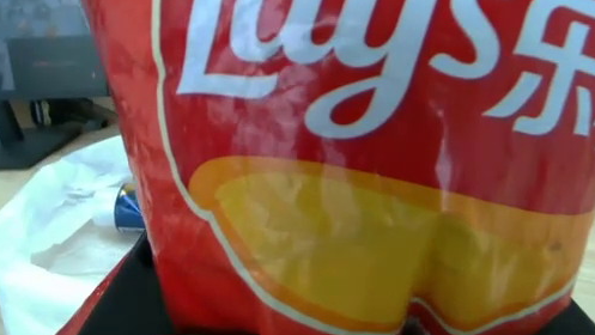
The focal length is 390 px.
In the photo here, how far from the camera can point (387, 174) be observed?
0.177 feet

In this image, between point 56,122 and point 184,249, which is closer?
point 184,249

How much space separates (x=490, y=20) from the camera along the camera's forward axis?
0.050 m

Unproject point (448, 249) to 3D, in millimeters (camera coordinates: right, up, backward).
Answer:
(22, -12, -59)

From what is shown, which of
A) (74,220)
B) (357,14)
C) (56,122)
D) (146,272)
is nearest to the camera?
(357,14)

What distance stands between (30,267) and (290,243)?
336mm

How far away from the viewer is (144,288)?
0.245ft

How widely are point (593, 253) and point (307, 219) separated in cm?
43.1

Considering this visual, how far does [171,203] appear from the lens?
60 millimetres

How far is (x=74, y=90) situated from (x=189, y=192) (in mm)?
680

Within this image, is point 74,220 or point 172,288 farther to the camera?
point 74,220

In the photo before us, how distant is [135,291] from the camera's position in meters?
0.074

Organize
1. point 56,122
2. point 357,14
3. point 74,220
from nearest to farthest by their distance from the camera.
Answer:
point 357,14, point 74,220, point 56,122

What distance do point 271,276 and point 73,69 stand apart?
2.257ft

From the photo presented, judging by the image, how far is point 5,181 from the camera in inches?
22.81

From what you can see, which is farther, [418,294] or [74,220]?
[74,220]

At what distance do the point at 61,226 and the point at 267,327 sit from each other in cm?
43.8

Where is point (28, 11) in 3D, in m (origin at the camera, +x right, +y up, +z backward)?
(-0.427, 0.248, -0.605)

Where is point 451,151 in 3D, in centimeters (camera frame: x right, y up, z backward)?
(2.1, 0.2, -5.4)

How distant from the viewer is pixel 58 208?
16.71 inches

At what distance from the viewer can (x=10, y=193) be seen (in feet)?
1.791

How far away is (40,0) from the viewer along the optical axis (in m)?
0.601

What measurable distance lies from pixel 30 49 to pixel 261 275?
0.734m
